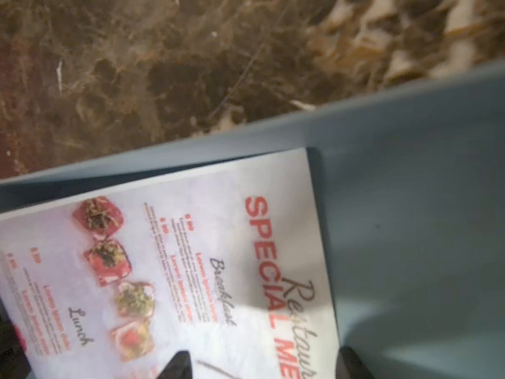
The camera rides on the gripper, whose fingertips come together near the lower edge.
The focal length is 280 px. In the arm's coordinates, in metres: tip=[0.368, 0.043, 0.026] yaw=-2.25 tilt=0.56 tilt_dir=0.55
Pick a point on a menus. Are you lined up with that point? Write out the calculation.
Menus: pixel (133, 272)
Spot straight below the gripper: (270, 356)
Error right in the picture ≈ -0.059 m
Error up in the picture ≈ 0.018 m
Picture right, in the arm's axes = (cos(yaw), sin(yaw)) = (cos(-2.25), sin(-2.25)) = (-0.628, -0.778)
Picture up, in the arm's axes = (-sin(yaw), cos(yaw)) = (0.778, -0.628)
Move = error right · picture right + error up · picture up = -0.059 · (-0.628, -0.778) + 0.018 · (0.778, -0.628) = (0.051, 0.035) m
Goal = tip + move = (0.368, 0.043) + (0.051, 0.035) = (0.419, 0.078) m
Length of the move = √(0.051² + 0.035²) = 0.062 m
Lined up (within 0.02 m)? 0.062 ≥ 0.02, so no
